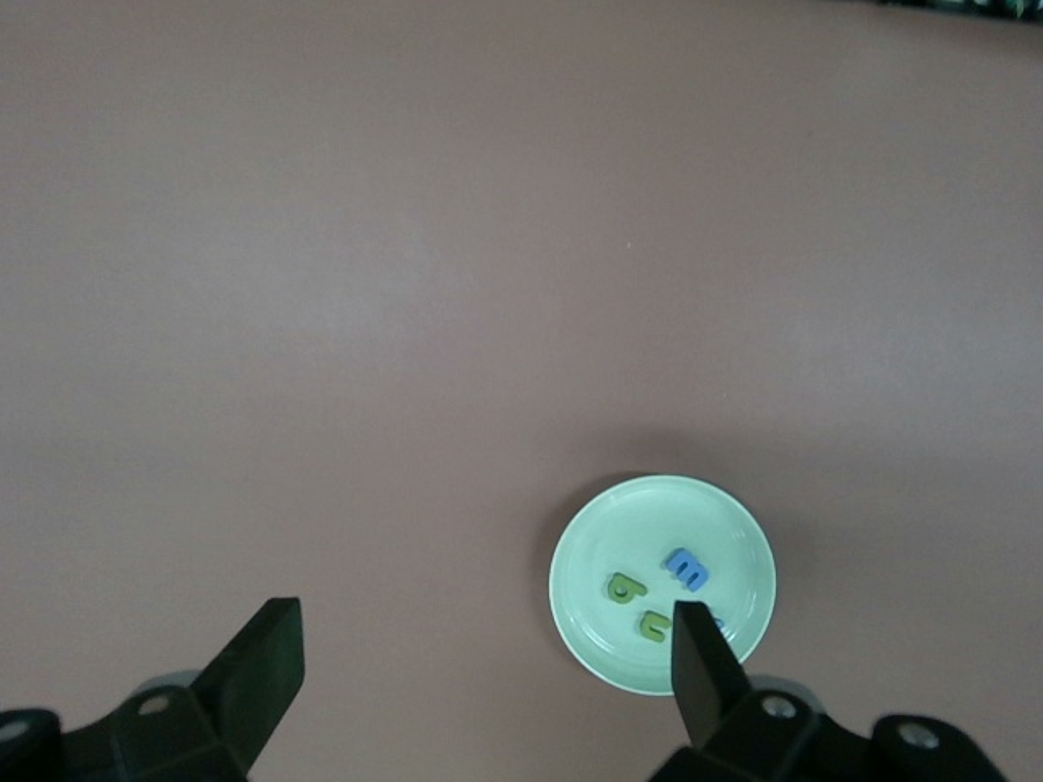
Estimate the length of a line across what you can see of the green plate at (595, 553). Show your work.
Real size ≈ 20.2 cm
Edge pixels: (557, 630), (764, 533)
Size in the image = √((764 - 557)² + (630 - 533)²) = 229 px
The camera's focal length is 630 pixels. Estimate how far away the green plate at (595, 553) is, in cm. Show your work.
Depth = focal length × real size / size in the image = 630 × 20.2 / 229 = 55.6 cm
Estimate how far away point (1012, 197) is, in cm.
56.4
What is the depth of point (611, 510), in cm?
57.5
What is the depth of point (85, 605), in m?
0.59
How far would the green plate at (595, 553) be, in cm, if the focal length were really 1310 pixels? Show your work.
Depth = focal length × real size / size in the image = 1310 × 20.2 / 229 = 115.6 cm
